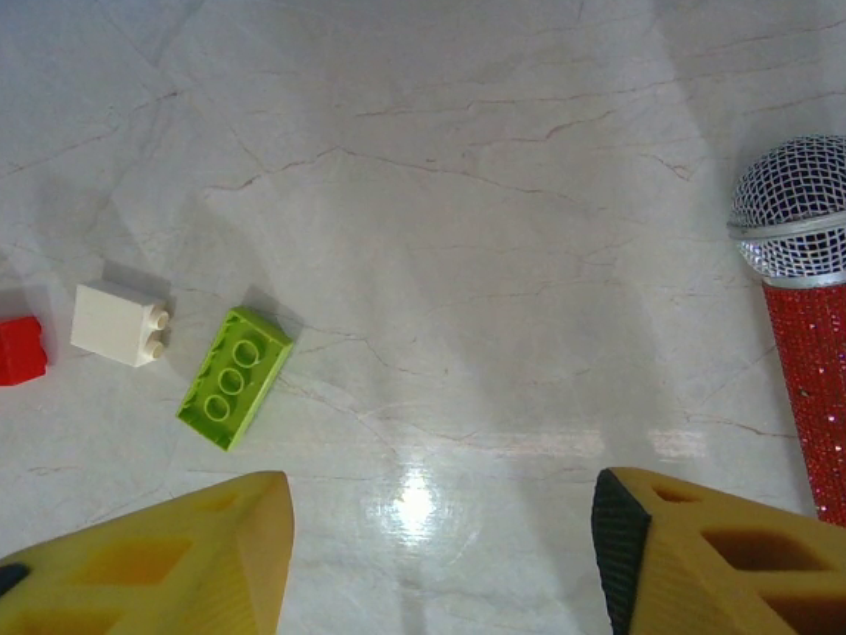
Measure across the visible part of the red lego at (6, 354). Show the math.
Physical size ≈ 3.2 cm
Edge pixels: (3, 320), (10, 385)
Size in the image = √((10 - 3)² + (385 - 320)²) = 65 px
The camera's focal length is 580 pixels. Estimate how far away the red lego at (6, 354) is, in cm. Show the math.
Depth = focal length · physical size / size in the image = 580 · 3.2 / 65 = 28.6 cm
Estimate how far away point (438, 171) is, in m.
0.25
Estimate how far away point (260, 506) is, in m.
0.08
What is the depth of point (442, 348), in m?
0.26
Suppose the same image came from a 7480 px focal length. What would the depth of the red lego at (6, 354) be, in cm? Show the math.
Depth = focal length · physical size / size in the image = 7480 · 3.2 / 65 = 368.2 cm
